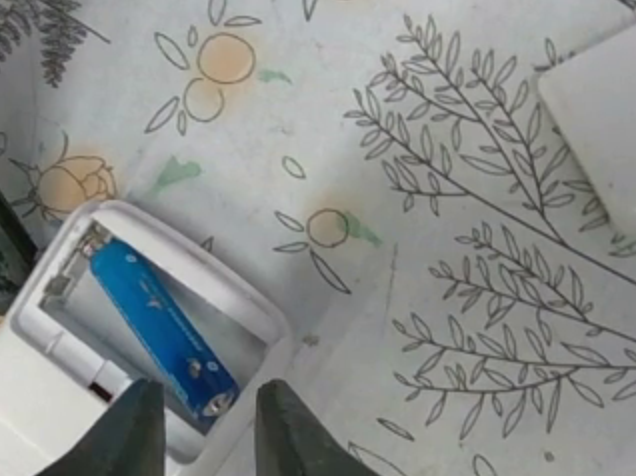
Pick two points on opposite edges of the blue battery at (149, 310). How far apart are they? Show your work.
Physical size ≈ 4.1 cm
Endpoints: (102, 246), (223, 411)
Size in the image = √((223 - 102)² + (411 - 246)²) = 205 px
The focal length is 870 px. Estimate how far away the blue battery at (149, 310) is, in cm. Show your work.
Depth = focal length × physical size / size in the image = 870 × 4.1 / 205 = 17.4 cm
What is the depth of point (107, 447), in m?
0.110
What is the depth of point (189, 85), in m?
0.188
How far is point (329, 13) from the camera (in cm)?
18.0
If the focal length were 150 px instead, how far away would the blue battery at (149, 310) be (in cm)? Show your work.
Depth = focal length × physical size / size in the image = 150 × 4.1 / 205 = 3.0 cm
